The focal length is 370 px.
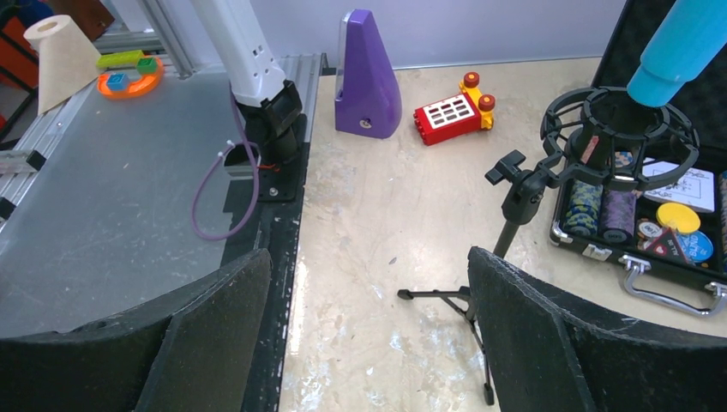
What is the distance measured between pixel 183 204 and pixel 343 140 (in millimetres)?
290

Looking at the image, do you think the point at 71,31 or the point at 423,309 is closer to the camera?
the point at 423,309

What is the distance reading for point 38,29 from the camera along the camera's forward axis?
0.761 m

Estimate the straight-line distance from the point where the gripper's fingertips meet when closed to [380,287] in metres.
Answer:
0.371

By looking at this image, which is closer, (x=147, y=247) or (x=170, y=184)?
(x=147, y=247)

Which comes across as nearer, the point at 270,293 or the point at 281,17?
the point at 270,293

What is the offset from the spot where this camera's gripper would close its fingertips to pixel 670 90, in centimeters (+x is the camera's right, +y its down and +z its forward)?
(17.6, -9.6, 6.5)

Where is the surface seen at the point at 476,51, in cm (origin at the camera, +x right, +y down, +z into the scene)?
(22.7, -34.3, 79.6)

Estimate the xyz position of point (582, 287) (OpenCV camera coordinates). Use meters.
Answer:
(0.279, 0.101, 0.486)

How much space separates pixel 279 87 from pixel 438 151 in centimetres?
27.8

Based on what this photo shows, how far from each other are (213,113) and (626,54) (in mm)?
709

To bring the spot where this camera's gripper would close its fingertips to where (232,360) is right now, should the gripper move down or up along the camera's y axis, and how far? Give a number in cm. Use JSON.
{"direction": "down", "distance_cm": 1.8}

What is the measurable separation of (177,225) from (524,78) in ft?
2.247

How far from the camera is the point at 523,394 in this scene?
9.3 centimetres

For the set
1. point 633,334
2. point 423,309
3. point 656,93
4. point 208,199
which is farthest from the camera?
point 208,199

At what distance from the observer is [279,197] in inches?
23.53

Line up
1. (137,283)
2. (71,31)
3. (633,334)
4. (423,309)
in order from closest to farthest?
1. (633,334)
2. (423,309)
3. (137,283)
4. (71,31)

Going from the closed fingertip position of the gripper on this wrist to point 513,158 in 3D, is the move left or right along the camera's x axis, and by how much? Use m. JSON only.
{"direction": "right", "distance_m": 0.097}

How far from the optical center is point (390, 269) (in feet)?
1.720

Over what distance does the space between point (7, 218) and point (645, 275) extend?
0.996 m

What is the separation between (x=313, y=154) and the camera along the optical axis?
0.658 m

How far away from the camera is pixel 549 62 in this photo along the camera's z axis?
2.454 ft

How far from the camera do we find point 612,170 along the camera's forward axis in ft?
0.764

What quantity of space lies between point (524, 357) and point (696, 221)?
57.0 centimetres

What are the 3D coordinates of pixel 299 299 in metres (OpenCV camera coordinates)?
(-0.097, 0.121, 0.511)

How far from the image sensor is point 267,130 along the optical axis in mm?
549

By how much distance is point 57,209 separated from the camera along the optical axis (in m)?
0.631
